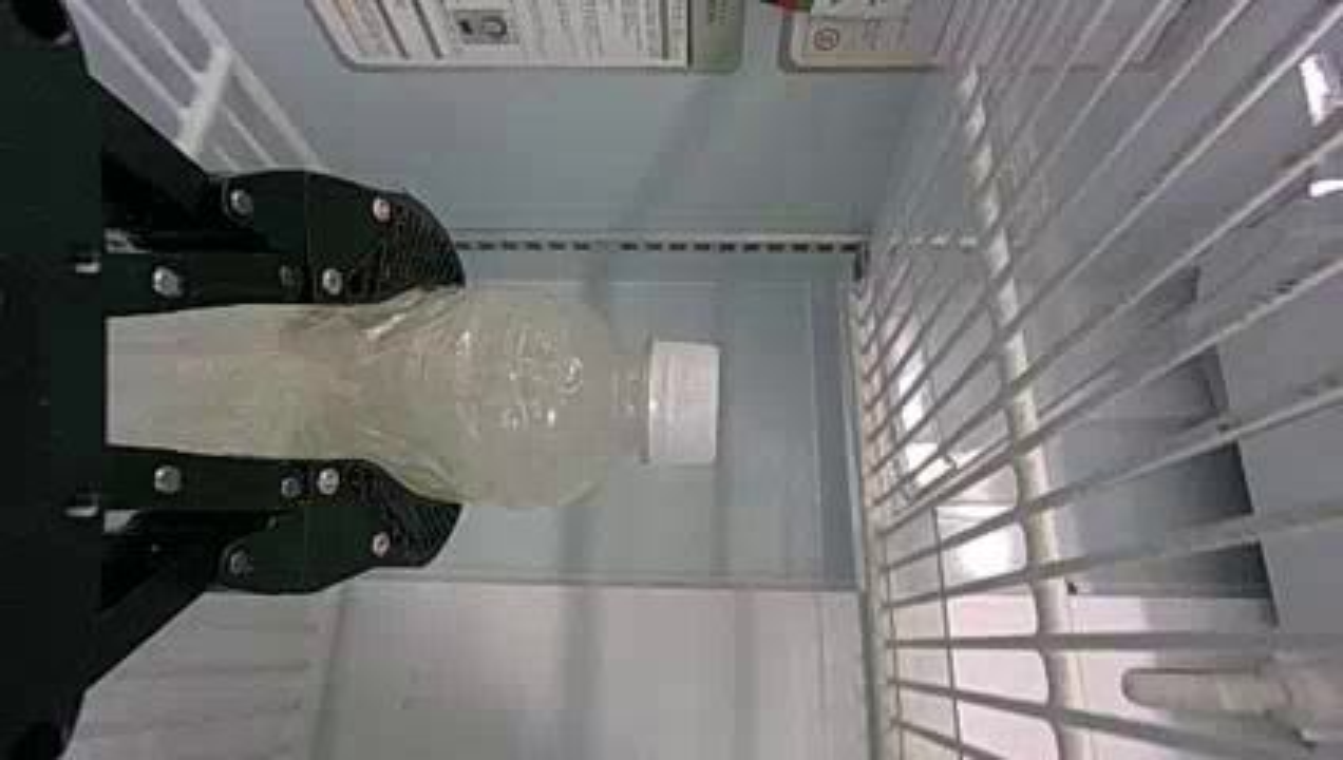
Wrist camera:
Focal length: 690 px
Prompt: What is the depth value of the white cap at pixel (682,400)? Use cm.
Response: 16.4

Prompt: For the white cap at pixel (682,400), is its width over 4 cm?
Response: No.

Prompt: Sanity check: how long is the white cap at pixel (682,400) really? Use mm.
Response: 29

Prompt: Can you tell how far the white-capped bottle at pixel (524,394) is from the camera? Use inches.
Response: 5.9

